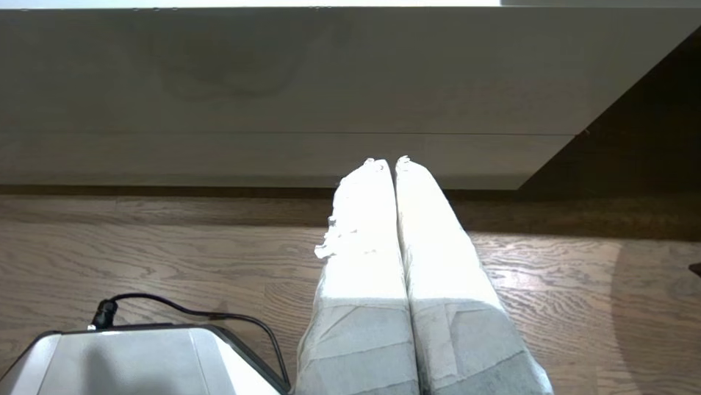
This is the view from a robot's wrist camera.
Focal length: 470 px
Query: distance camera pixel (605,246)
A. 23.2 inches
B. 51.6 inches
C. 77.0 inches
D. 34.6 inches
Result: D
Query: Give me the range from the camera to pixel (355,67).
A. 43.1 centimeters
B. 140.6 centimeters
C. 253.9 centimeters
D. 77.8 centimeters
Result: A
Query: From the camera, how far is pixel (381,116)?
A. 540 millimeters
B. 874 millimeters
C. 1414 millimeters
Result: A
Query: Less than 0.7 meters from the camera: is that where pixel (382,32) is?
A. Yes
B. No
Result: A
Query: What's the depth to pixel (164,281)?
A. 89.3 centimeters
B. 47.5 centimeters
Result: A
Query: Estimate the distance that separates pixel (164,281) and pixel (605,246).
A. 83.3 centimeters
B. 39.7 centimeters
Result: A
